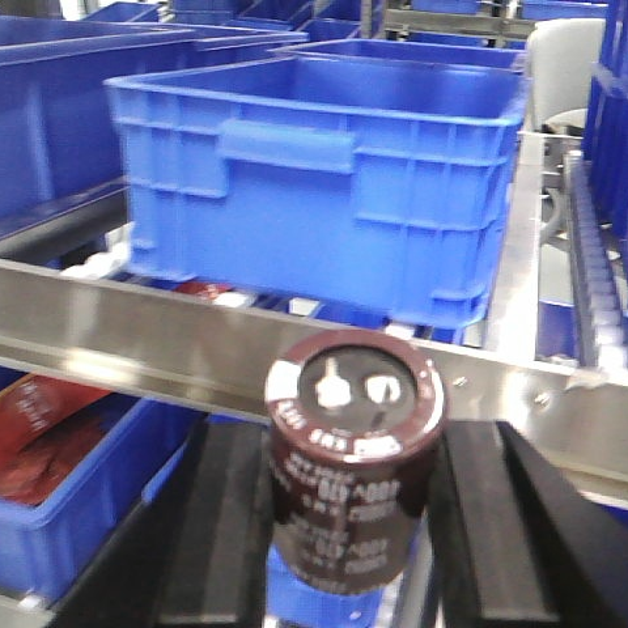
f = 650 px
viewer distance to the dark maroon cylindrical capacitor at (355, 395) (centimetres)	10.9
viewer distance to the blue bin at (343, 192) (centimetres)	48.8
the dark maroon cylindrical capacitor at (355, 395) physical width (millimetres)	26
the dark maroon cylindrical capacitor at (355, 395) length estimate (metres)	0.046
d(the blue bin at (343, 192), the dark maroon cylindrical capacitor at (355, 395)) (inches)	15.4
